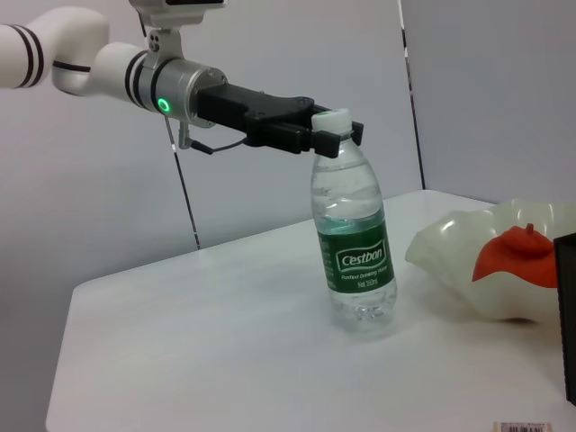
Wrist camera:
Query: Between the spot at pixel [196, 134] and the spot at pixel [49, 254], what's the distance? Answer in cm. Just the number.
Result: 28.2
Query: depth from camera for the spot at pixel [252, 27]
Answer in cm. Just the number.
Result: 83.0
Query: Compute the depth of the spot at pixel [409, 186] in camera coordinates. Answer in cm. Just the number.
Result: 96.3
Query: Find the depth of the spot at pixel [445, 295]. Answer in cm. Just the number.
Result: 53.2
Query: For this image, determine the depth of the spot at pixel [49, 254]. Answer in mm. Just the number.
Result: 820
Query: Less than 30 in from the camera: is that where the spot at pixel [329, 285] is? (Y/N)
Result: Y.
